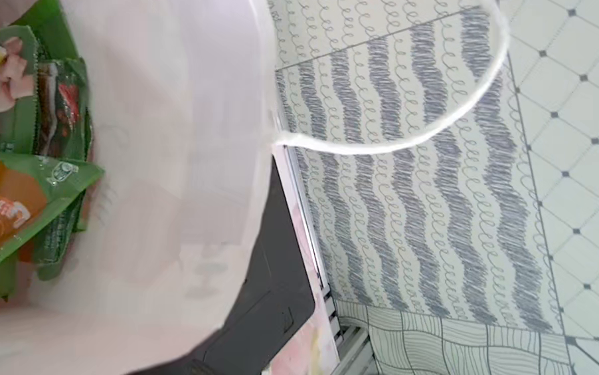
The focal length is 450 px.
(1) What distance is the spot at pixel (x=78, y=203) from the camera at?
Solution: approximately 22.5 centimetres
(2) For the log: distance between the spot at pixel (x=78, y=203) and the spot at pixel (x=564, y=73)?
Solution: approximately 45.5 centimetres
(3) The spot at pixel (x=36, y=57) closer than 36 centimetres to the lens? (Y/N)
Solution: Y
